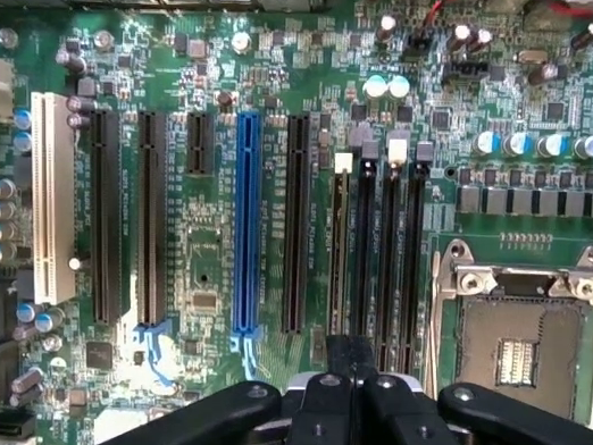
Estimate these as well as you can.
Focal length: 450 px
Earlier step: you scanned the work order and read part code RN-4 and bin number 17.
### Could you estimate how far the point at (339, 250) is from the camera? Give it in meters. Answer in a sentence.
From the lens, the point at (339, 250) is about 0.184 m away.

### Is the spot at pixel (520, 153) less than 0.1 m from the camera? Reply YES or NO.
NO

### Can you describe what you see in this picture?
A black gripper is in front of a green computer motherboard with several long slots, many small components and a CPU socket on the right.

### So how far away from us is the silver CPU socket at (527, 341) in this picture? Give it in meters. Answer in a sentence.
Looking through the camera, the silver CPU socket at (527, 341) is about 0.184 m away.

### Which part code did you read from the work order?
RN-4

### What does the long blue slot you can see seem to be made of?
It seems to be made mostly of plastic.

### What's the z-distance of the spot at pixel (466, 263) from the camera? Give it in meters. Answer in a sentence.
The camera is separated from the spot at pixel (466, 263) by 0.182 m.

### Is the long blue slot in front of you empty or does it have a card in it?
Empty

